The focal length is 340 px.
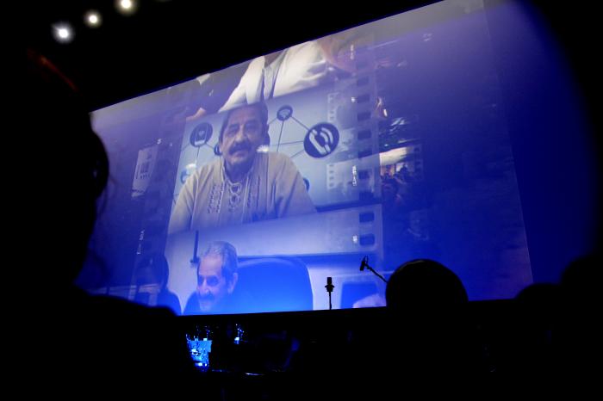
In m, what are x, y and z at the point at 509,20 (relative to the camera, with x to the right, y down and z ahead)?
(1.81, -1.57, 2.98)

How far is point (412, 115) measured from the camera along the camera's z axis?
10.1ft

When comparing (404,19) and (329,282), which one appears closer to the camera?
(329,282)

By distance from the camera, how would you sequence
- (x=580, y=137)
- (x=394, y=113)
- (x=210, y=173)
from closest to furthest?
(x=580, y=137), (x=394, y=113), (x=210, y=173)

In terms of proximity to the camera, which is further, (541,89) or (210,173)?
(210,173)

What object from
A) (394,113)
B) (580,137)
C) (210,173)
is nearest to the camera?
(580,137)

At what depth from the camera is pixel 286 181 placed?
338cm

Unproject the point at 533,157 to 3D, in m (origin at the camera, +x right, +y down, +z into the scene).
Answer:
(1.76, -0.32, 2.60)

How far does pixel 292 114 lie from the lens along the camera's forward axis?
11.8 feet

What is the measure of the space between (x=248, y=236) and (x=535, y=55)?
2.95 m

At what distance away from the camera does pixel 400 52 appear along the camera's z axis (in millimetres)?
3312

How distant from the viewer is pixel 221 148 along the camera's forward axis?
3.82 meters

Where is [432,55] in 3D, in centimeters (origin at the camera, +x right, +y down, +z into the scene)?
(121, -134, 317)

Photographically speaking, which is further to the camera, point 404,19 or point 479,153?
point 404,19

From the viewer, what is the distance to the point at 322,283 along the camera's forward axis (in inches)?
113

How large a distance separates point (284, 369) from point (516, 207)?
6.82 ft

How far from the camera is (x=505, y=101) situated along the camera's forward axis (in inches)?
110

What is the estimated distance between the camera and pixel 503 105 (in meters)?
2.79

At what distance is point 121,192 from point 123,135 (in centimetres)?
86

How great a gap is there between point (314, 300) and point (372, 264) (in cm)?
57

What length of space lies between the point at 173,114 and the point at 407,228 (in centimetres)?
328

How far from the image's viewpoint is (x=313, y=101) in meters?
3.51

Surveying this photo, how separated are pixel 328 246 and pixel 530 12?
105 inches
